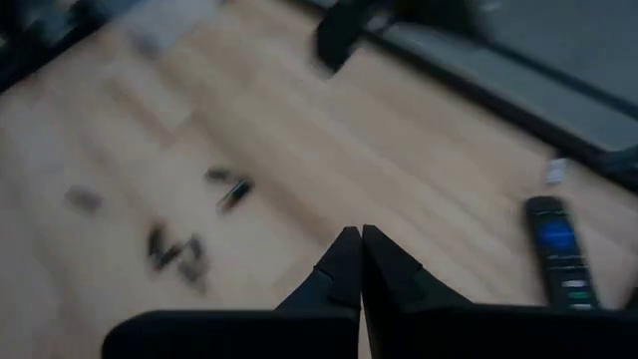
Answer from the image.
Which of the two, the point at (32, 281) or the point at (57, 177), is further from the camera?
The point at (57, 177)
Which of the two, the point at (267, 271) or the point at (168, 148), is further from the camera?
The point at (168, 148)
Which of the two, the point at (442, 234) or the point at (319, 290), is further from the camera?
The point at (442, 234)
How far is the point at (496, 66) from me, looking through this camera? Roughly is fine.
443 mm
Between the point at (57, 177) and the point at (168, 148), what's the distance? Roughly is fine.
167 mm
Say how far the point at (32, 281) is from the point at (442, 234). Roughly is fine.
491 mm
